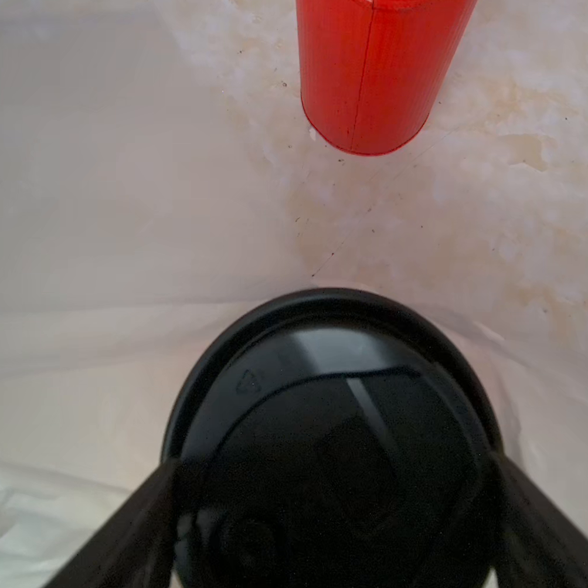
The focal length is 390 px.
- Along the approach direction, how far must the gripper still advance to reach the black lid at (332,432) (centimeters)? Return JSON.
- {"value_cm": 0.8}
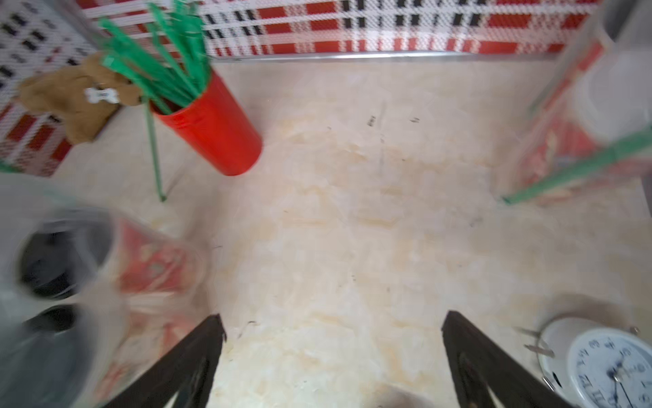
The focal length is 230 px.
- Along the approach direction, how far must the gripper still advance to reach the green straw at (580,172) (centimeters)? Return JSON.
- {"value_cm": 13.9}
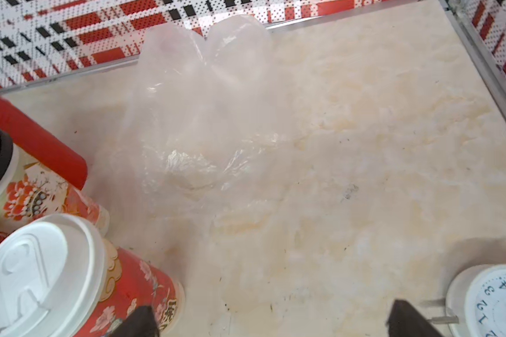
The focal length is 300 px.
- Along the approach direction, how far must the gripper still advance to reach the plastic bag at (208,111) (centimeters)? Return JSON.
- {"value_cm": 39.5}
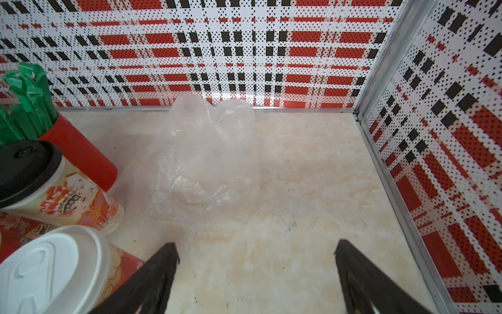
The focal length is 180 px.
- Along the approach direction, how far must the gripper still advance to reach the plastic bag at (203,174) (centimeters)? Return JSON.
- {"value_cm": 27.8}
